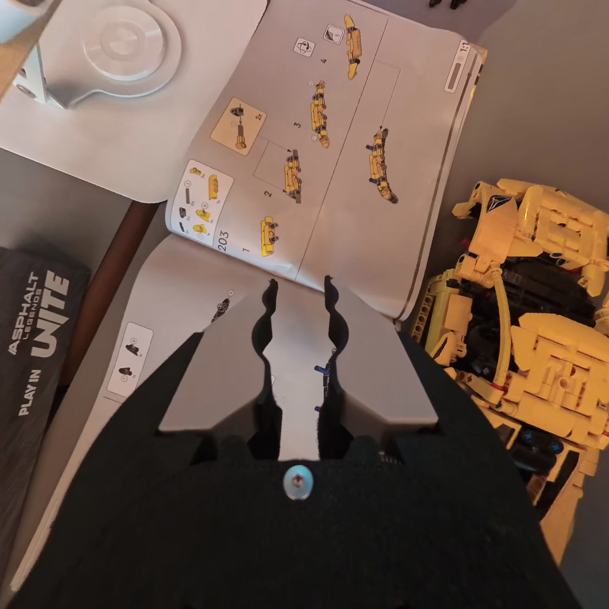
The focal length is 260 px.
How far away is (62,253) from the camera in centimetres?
19.6

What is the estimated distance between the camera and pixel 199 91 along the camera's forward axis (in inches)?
8.28

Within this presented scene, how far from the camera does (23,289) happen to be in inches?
5.90

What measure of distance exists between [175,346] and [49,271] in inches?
3.52

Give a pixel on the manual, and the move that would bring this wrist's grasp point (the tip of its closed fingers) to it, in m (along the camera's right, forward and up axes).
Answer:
(329,132), offset (0.021, 0.058, 0.128)

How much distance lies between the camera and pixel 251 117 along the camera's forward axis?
0.653ft

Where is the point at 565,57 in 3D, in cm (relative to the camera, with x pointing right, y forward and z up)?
(23.8, 23.3, 22.6)

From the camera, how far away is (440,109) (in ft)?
0.728

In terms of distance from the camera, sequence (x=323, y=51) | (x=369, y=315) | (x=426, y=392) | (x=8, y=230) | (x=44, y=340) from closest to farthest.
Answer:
(x=426, y=392) → (x=369, y=315) → (x=44, y=340) → (x=8, y=230) → (x=323, y=51)

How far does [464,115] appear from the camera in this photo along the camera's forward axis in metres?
0.224

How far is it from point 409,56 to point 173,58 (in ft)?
0.659

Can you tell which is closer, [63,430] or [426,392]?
[426,392]

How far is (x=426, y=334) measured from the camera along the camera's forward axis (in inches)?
8.19

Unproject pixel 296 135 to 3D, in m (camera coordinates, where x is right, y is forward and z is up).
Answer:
(-0.007, 0.205, 0.136)

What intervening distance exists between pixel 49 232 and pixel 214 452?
238mm

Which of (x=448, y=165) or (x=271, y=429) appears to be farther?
(x=448, y=165)

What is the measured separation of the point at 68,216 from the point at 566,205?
14.49 inches

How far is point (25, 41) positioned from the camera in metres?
0.087
